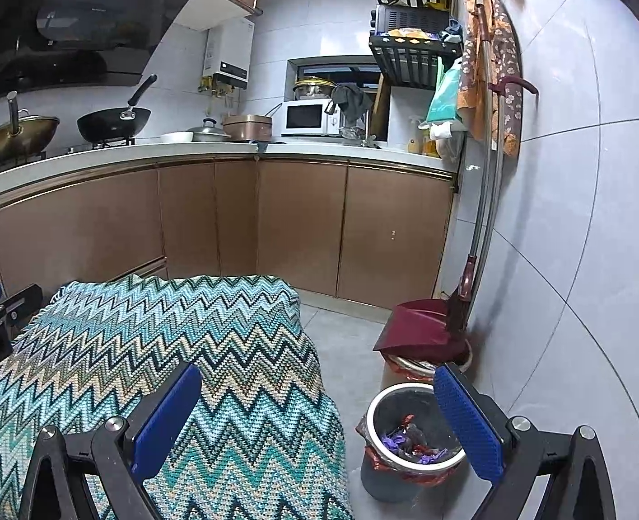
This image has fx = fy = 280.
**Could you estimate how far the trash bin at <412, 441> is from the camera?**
0.511 m

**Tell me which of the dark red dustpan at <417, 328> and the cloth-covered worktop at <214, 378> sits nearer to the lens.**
the cloth-covered worktop

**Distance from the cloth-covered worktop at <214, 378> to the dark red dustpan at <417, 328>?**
0.609 m

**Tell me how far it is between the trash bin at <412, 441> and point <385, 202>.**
0.905 m

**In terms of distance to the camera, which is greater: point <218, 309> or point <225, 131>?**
point <225, 131>

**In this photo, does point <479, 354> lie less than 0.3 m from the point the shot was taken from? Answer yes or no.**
no

